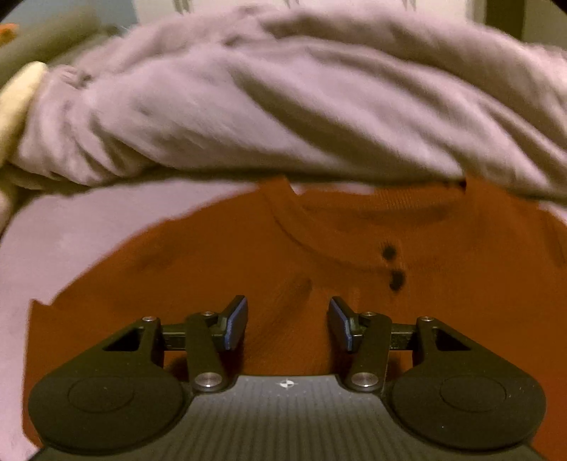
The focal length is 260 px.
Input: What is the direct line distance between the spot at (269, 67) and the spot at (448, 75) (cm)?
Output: Roughly 17.8 centimeters in a straight line.
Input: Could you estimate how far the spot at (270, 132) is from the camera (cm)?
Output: Around 22.9 centimeters.
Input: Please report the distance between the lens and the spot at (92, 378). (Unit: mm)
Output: 45 millimeters or so.
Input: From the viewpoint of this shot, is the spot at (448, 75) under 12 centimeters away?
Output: No.
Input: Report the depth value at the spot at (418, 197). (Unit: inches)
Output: I'd say 8.0 inches.
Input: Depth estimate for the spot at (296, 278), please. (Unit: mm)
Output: About 185 millimeters from the camera.
